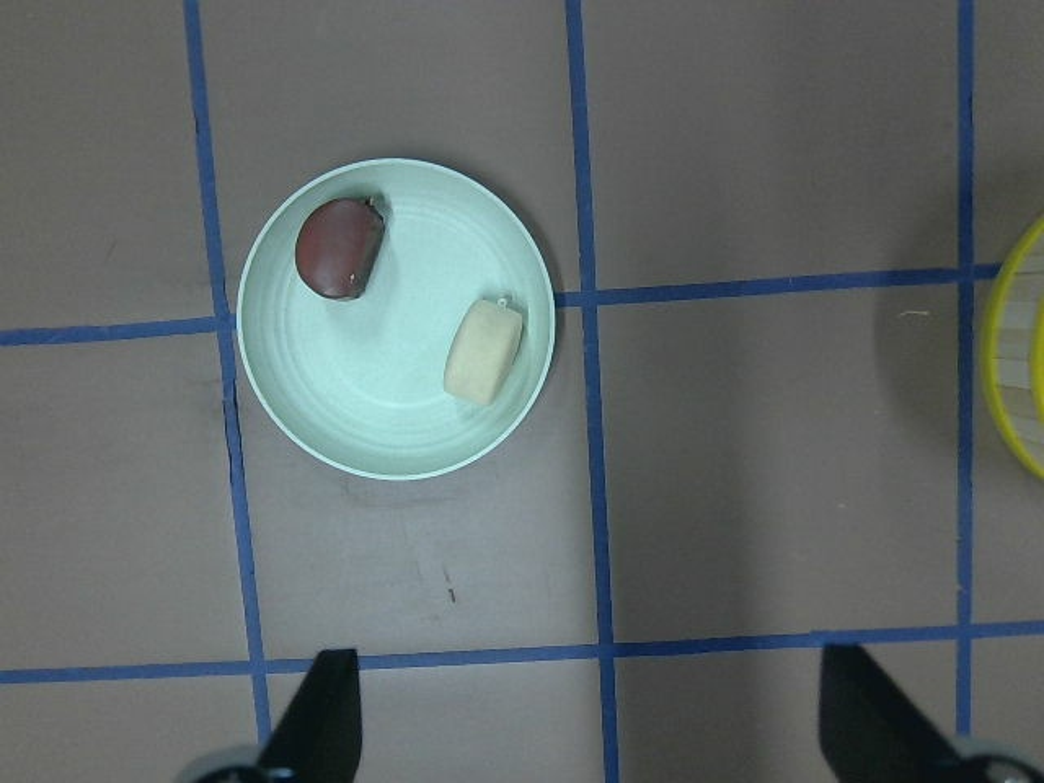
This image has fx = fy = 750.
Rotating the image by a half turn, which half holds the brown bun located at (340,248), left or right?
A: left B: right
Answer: B
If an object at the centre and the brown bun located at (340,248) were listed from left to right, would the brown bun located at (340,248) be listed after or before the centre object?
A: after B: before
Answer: B
